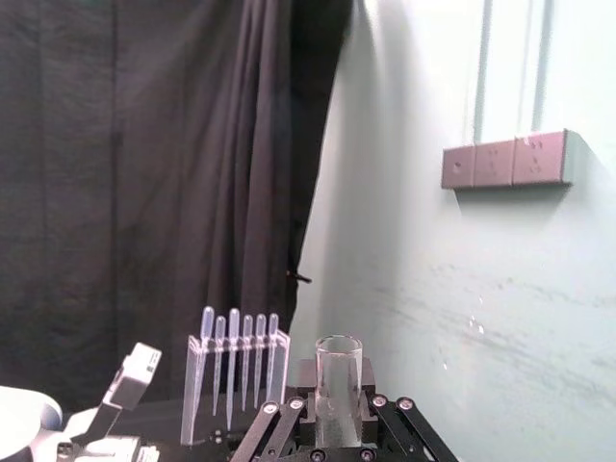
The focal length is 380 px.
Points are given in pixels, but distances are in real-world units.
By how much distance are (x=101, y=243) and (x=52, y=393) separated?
47.7 cm

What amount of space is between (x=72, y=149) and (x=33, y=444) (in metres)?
0.989

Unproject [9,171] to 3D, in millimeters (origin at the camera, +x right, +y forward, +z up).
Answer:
(-870, 1079, 188)

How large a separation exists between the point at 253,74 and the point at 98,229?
2.153 ft

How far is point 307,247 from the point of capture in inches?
61.97

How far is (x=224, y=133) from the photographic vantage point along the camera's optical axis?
3.774ft

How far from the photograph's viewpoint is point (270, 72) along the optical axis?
980 mm

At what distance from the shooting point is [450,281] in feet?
2.869

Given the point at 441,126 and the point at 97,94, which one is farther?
the point at 97,94

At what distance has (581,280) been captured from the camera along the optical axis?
2.032ft

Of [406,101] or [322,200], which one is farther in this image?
[322,200]

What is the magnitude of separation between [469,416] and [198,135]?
3.515 ft

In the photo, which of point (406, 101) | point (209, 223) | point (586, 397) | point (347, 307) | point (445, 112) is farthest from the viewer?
point (347, 307)

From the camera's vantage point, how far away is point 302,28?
49.04 inches

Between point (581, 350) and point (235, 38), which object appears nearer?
point (581, 350)

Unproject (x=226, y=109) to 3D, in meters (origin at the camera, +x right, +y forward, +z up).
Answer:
(-0.262, 1.165, 0.394)

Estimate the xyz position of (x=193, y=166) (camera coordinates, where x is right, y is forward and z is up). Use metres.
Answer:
(-0.375, 1.203, 0.226)

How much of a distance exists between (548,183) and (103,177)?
1.154m

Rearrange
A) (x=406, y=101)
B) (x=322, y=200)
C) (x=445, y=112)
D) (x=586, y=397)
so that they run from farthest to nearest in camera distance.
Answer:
(x=322, y=200) → (x=406, y=101) → (x=445, y=112) → (x=586, y=397)

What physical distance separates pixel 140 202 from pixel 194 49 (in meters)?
0.513

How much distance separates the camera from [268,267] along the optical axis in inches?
39.28

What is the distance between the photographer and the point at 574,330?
0.626 metres

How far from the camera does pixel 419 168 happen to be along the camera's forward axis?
99.3 centimetres
